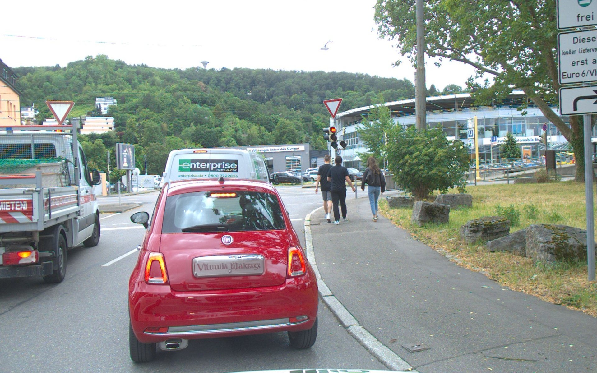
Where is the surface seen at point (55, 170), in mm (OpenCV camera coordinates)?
(-3937, -199, 7983)

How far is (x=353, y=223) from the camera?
13.0 metres

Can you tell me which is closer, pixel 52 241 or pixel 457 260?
pixel 52 241

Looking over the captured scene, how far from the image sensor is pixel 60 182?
314 inches

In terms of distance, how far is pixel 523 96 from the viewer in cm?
615

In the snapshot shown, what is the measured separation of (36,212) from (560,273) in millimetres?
6583

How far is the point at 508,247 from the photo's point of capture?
320 inches

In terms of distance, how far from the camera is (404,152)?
18.4 m

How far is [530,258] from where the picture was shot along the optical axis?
7.34 m

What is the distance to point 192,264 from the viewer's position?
3980mm

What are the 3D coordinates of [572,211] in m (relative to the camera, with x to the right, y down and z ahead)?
(6.68, 0.67, 12.47)

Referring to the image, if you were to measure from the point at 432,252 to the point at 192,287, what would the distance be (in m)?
5.75

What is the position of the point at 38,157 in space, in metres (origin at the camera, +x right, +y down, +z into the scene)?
(-4.51, -0.43, 8.54)

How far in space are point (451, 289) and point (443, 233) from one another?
4.00 metres

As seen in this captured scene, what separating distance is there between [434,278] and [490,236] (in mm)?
2474

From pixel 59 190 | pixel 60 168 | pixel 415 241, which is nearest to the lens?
pixel 59 190

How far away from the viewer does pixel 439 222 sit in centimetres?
1109

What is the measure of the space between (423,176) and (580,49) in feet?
39.2

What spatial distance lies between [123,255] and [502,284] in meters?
6.92

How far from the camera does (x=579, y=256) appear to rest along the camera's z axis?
6.51 meters

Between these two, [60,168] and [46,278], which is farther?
[60,168]

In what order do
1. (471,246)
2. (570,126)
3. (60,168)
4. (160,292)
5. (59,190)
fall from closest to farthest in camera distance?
(160,292) < (59,190) < (60,168) < (471,246) < (570,126)

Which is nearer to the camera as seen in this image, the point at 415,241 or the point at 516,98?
the point at 516,98
